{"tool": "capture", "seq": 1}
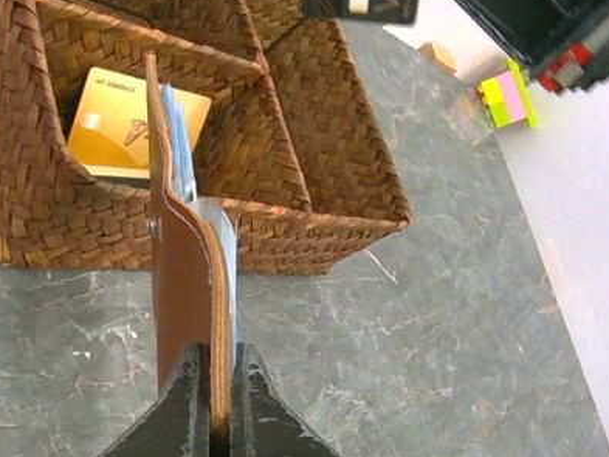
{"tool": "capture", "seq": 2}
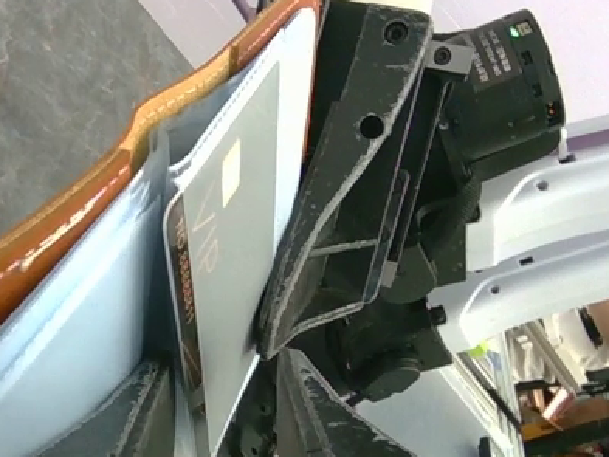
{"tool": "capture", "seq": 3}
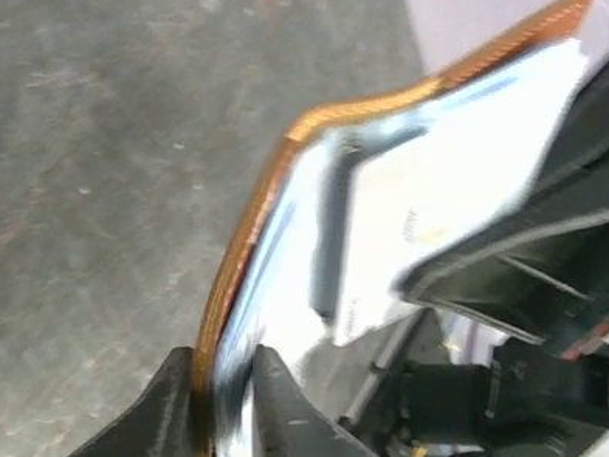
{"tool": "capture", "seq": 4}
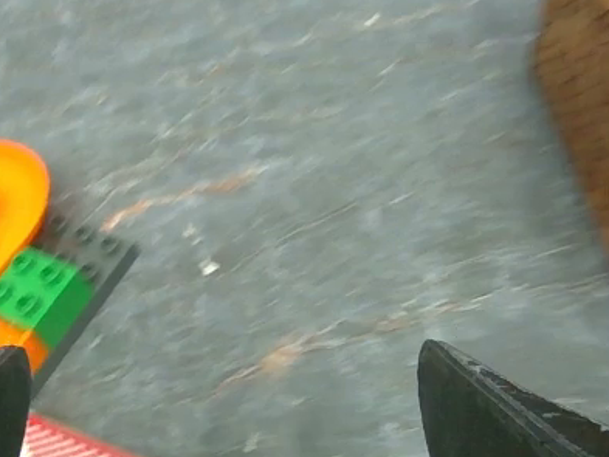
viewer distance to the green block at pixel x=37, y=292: 26 cm
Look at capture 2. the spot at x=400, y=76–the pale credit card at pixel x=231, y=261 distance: 10 cm
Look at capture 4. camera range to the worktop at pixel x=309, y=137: 34 cm
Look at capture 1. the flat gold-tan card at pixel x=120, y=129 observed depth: 36 cm
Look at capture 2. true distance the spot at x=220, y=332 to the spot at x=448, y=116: 19 cm
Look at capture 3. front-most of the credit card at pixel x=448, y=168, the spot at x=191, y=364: The spot at x=191, y=364
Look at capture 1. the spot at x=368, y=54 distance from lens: 72 cm
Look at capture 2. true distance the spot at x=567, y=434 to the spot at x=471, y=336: 324 cm
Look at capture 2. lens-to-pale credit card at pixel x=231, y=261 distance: 15 cm
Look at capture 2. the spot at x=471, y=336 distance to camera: 45 cm
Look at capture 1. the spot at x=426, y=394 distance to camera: 52 cm
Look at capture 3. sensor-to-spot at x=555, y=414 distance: 44 cm
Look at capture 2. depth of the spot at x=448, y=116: 31 cm
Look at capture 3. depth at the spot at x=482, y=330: 66 cm
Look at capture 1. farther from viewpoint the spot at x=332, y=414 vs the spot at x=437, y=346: The spot at x=437, y=346
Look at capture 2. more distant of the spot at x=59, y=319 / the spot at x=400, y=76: The spot at x=400, y=76
